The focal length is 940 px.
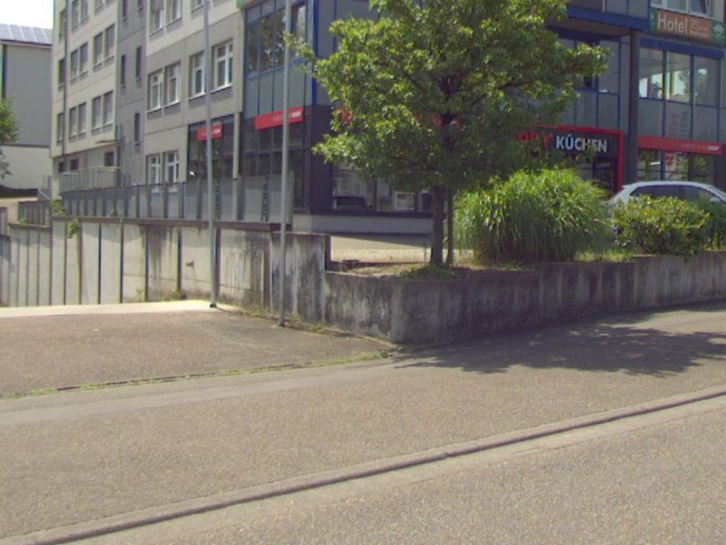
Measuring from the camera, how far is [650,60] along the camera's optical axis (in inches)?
1498

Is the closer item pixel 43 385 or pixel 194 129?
pixel 43 385

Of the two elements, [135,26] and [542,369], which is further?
[135,26]

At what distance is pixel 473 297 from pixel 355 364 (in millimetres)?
2656

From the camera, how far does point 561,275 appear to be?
1361 cm

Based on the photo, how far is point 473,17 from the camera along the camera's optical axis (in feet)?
38.8

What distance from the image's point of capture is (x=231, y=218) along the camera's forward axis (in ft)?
56.0

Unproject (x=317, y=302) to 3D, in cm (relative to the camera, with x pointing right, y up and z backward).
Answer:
(-66, -42, -1397)

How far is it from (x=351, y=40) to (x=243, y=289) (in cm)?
583

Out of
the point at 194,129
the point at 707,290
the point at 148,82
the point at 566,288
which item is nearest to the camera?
the point at 566,288

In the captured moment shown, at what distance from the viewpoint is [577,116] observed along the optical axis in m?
32.2

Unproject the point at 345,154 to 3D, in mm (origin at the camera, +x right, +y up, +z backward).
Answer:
(-213, 1442, -11885)

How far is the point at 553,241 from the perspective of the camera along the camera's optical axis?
46.5 ft

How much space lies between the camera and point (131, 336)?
1253cm

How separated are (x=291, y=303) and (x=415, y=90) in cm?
454

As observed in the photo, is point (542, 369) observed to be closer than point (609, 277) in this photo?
Yes

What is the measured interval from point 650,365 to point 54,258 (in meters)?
25.8

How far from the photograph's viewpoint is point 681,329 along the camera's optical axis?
12138 millimetres

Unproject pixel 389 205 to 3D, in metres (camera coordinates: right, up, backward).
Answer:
(0.90, 2.09, -30.55)

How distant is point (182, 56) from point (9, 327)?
26.5 meters

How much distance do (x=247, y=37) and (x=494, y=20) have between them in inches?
850

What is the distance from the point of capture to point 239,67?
3236 cm

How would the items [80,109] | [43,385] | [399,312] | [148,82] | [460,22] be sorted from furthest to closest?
[80,109] > [148,82] > [399,312] > [460,22] > [43,385]
